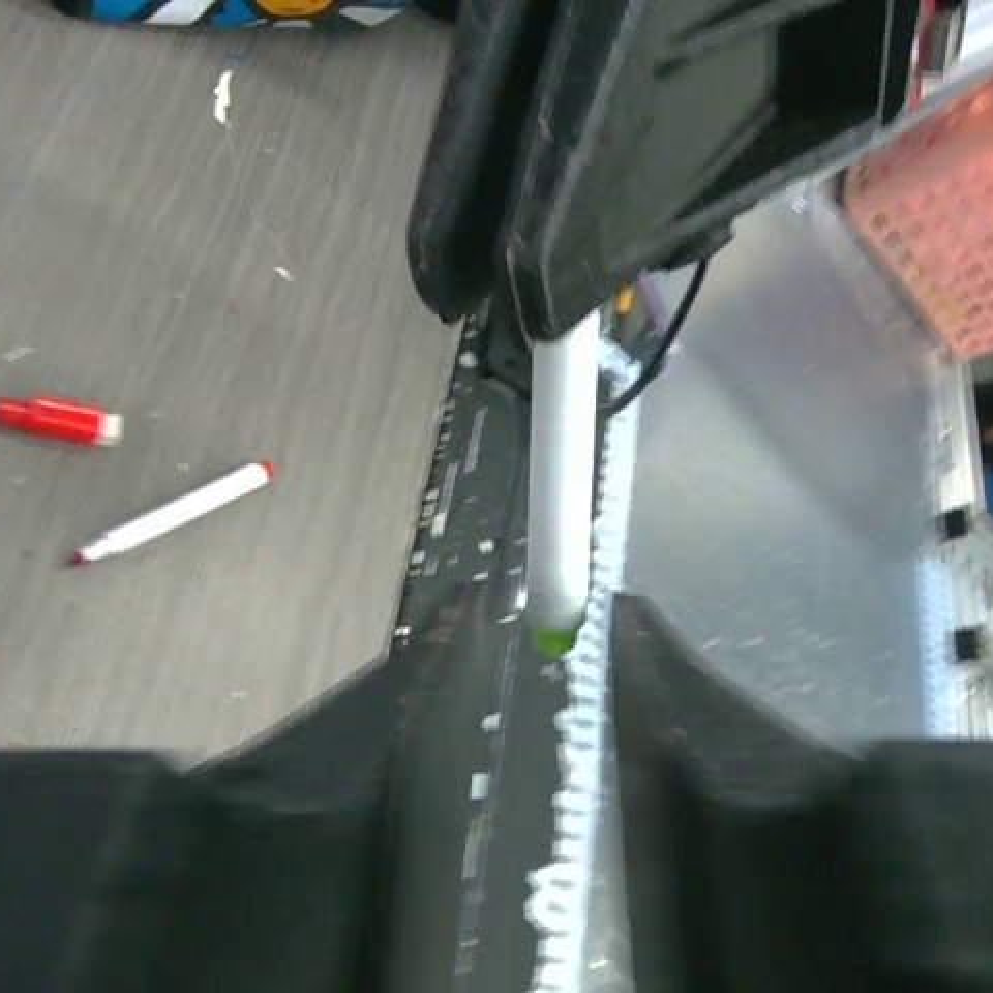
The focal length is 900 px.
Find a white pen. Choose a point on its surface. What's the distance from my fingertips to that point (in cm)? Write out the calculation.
Where the fingertips would meet: pixel (539, 609), depth ≈ 14.9 cm
White pen: pixel (241, 480), depth ≈ 36.2 cm
Forward = object depth − fingertip depth = 36.2 − 14.9 = 21.3 cm
Right of the fingertips ≈ -12.4 cm
Down from the fingertips ≈ -2.6 cm
Straight-line distance = √(forward² + right² + down²) = √(21.3² + (-12.4)² + (-2.6)²) = 24.8 cm
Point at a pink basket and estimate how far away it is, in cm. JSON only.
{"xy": [965, 216], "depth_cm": 78.9}
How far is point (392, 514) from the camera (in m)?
0.415
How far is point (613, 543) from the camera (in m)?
0.505
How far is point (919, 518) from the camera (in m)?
0.771
